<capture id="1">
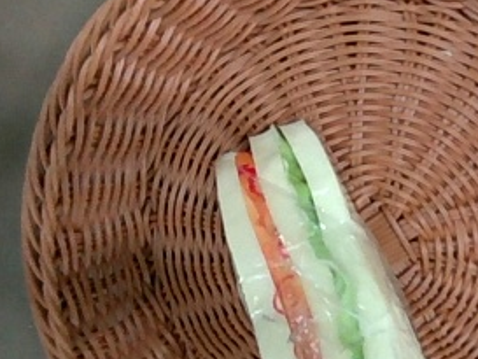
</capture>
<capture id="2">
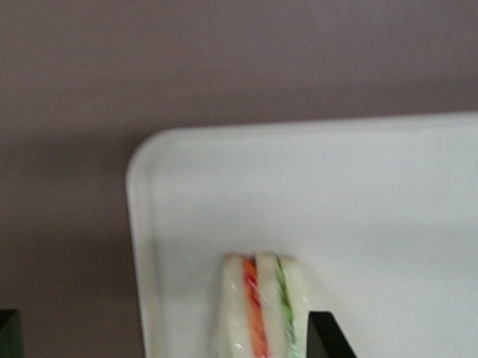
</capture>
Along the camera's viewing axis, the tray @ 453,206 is 30.2cm out.
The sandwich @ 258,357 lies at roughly 27.5cm from the camera.
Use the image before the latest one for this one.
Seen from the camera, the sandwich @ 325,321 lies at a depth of 23.4cm.
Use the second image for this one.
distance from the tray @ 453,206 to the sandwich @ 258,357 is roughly 14.6cm
